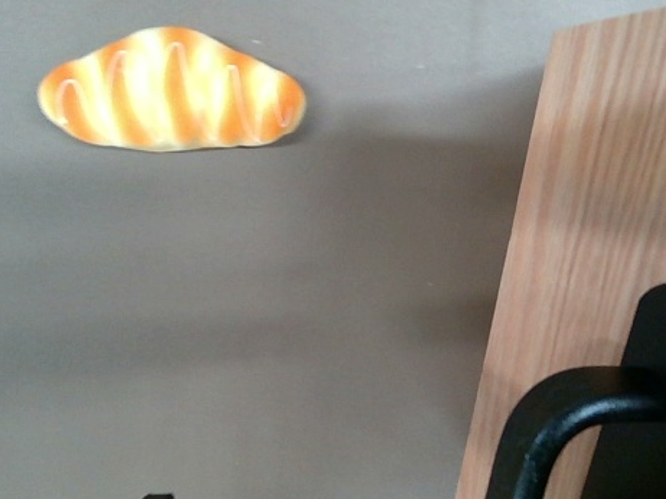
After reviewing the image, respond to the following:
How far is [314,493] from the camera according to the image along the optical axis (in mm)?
420

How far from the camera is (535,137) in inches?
8.42

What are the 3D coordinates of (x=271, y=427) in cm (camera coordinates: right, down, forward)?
(-4.4, 12.9, 40.0)

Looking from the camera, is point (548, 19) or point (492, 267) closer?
point (548, 19)

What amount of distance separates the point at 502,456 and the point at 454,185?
0.258 metres

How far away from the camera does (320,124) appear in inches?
13.74

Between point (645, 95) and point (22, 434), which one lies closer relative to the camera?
point (645, 95)

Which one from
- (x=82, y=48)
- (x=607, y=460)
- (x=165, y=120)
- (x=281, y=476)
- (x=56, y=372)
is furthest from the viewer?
(x=281, y=476)

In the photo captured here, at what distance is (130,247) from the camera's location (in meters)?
0.358

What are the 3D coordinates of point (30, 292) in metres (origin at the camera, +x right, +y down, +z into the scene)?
(-0.186, 0.027, 0.359)

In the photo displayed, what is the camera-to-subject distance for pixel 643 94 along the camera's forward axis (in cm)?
15.9

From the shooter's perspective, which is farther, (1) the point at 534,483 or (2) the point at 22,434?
(2) the point at 22,434

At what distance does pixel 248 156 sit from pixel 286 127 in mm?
36

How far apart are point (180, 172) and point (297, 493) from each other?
0.251 metres

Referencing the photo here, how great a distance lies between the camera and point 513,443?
0.126m

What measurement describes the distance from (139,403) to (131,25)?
23.6cm

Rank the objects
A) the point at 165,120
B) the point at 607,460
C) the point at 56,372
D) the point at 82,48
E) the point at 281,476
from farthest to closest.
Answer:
1. the point at 281,476
2. the point at 56,372
3. the point at 82,48
4. the point at 165,120
5. the point at 607,460

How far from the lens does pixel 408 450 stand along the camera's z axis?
41.7 cm

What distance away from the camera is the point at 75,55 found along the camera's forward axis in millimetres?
327

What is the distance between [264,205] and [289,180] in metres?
0.022

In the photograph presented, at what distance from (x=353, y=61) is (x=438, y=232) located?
0.395 ft

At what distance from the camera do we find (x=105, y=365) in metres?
0.376

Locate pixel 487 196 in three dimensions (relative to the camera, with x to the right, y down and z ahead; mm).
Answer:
(104, -35, 371)
